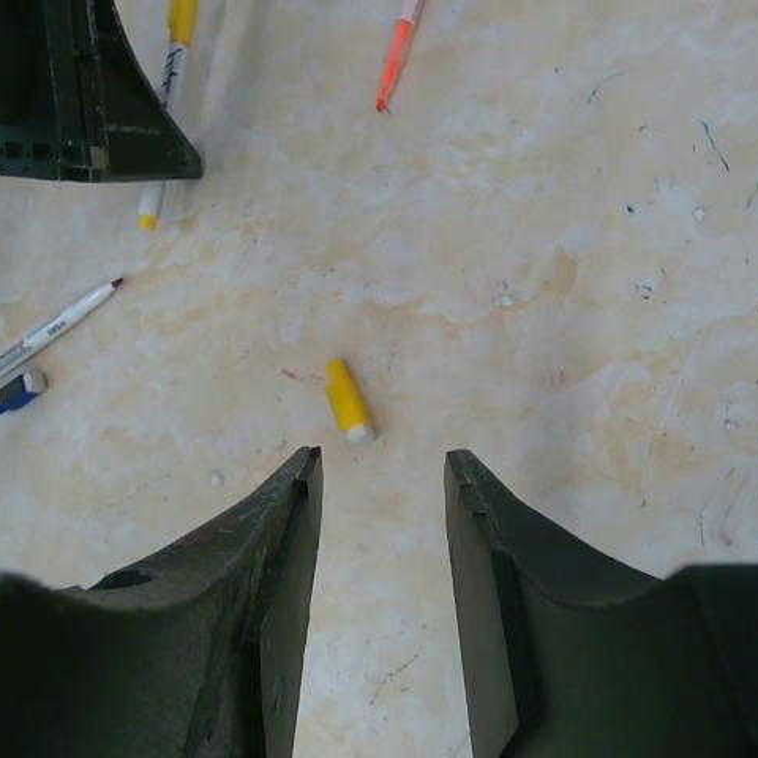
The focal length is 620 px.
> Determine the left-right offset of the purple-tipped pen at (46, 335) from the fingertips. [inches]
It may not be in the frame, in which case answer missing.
8.4 left
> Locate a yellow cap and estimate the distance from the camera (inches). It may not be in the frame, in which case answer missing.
(349, 400), 11.0 in
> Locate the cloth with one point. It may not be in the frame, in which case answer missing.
missing
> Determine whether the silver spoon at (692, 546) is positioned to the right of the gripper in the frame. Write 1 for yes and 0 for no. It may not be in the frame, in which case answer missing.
missing
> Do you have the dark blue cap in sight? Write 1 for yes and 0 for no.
1
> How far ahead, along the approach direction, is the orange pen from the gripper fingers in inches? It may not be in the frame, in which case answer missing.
9.5
